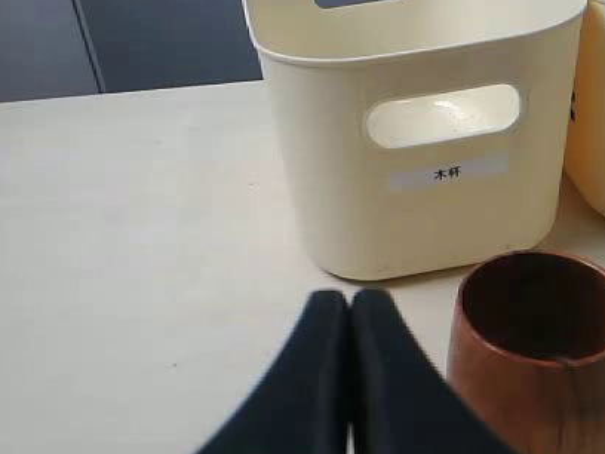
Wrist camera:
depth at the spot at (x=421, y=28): 59.8 centimetres.
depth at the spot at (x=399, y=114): 61.3 centimetres.
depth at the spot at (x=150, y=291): 47.0 centimetres.
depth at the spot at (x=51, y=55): 104.7 centimetres.
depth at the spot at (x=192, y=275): 47.9 centimetres.
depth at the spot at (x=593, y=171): 46.0 centimetres.
